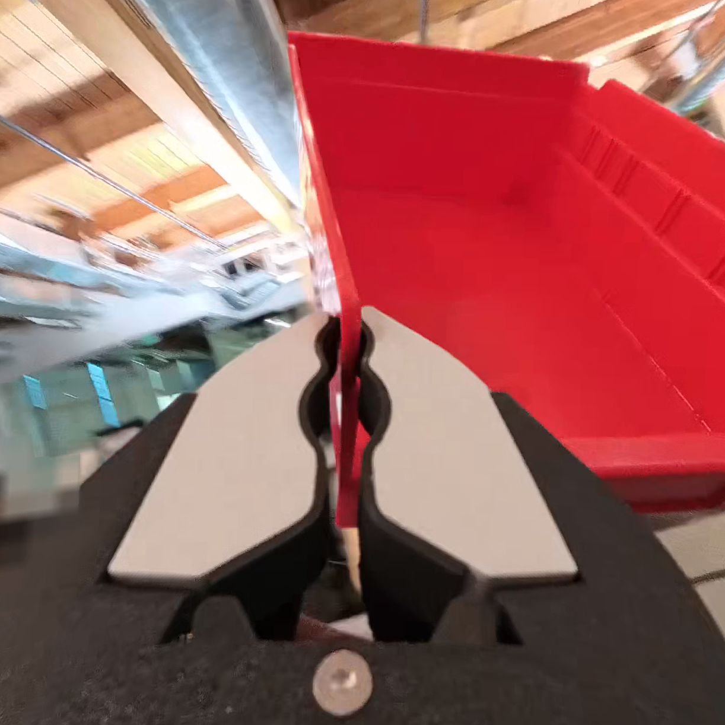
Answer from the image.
Determine whether the red bin at [552, 274] is located at a distance greater than 80 centimetres from the camera.
A. No B. Yes
-> A
How far is point [466, 73] from me, looking through this camera?
A. 10.9 centimetres B. 55.0 centimetres C. 32.0 centimetres D. 18.6 centimetres
-> C
How far does the camera sit from point [441, 188]?
A. 37.0 centimetres B. 74.7 centimetres C. 304.5 centimetres D. 150.8 centimetres
-> A
Need the closer of point [591, 171] and point [69, 94] to the camera.
A. point [591, 171] B. point [69, 94]
-> A
Could you check which is nearer to the camera, point [661, 279] or point [495, 135]?
A. point [495, 135] B. point [661, 279]
-> B
how far away is point [549, 486] from the camera in this shot
A. 5.0 centimetres B. 3.2 centimetres C. 7.7 centimetres
-> C
